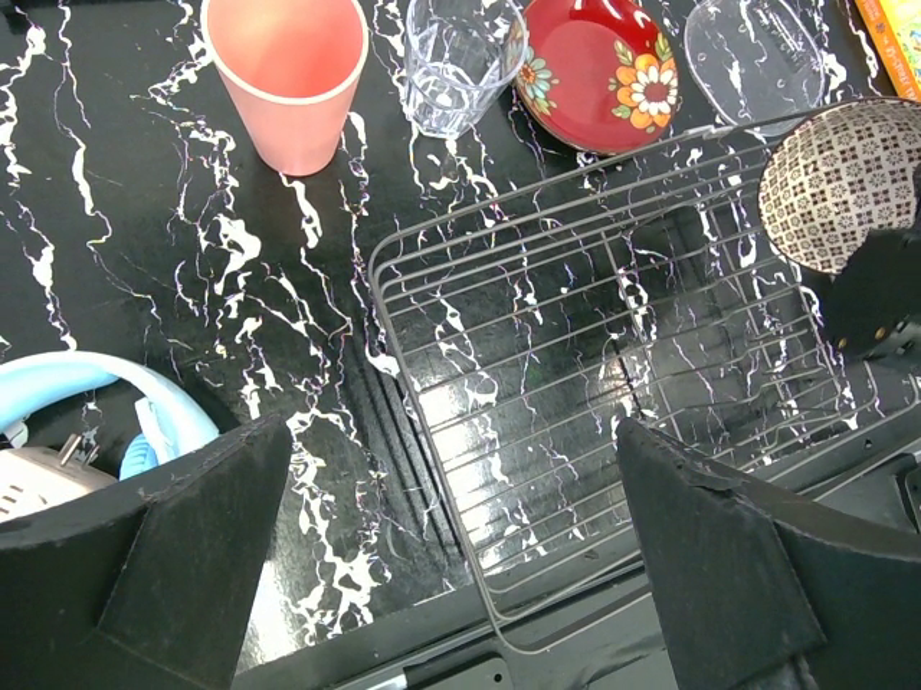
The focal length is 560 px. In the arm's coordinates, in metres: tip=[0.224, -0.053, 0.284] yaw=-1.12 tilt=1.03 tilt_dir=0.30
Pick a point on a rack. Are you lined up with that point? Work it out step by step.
Rack: at (609, 291)
Where the gripper would land if lowered vertically: (367, 426)
Error right in the picture ≈ 0.198 m
Error up in the picture ≈ 0.116 m
Picture right, in the arm's axes = (cos(yaw), sin(yaw)) = (cos(-1.12), sin(-1.12)) = (0.436, -0.900)
Picture up, in the arm's axes = (-sin(yaw), cos(yaw)) = (0.900, 0.436)
Move = error right × picture right + error up × picture up = 0.198 × (0.436, -0.900) + 0.116 × (0.900, 0.436) = (0.191, -0.128) m
Target = tip + move = (0.224, -0.053) + (0.191, -0.128) = (0.415, -0.181) m
Distance to move = √(0.191² + (-0.128)²) = 0.230 m
Lined up (within 0.02 m)? 0.230 ≥ 0.02, so no
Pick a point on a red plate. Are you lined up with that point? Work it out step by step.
Red plate: at (596, 79)
Where the gripper would land if lowered vertically: (367, 426)
Error right in the picture ≈ 0.186 m
Error up in the picture ≈ 0.303 m
Picture right, in the arm's axes = (cos(yaw), sin(yaw)) = (cos(-1.12), sin(-1.12)) = (0.436, -0.900)
Picture up, in the arm's axes = (-sin(yaw), cos(yaw)) = (0.900, 0.436)
Move = error right × picture right + error up × picture up = 0.186 × (0.436, -0.900) + 0.303 × (0.900, 0.436) = (0.354, -0.035) m
Target = tip + move = (0.224, -0.053) + (0.354, -0.035) = (0.578, -0.088) m
Distance to move = √(0.354² + (-0.035)²) = 0.356 m
Lined up (within 0.02 m)? 0.356 ≥ 0.02, so no
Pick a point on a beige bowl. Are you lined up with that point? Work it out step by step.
Beige bowl: at (836, 183)
Where the gripper would land if lowered vertically: (367, 426)
Error right in the picture ≈ 0.315 m
Error up in the picture ≈ 0.175 m
Picture right, in the arm's axes = (cos(yaw), sin(yaw)) = (cos(-1.12), sin(-1.12)) = (0.436, -0.900)
Picture up, in the arm's axes = (-sin(yaw), cos(yaw)) = (0.900, 0.436)
Move = error right × picture right + error up × picture up = 0.315 × (0.436, -0.900) + 0.175 × (0.900, 0.436) = (0.295, -0.207) m
Target = tip + move = (0.224, -0.053) + (0.295, -0.207) = (0.519, -0.260) m
Distance to move = √(0.295² + (-0.207)²) = 0.360 m
Lined up (within 0.02 m)? 0.360 ≥ 0.02, so no
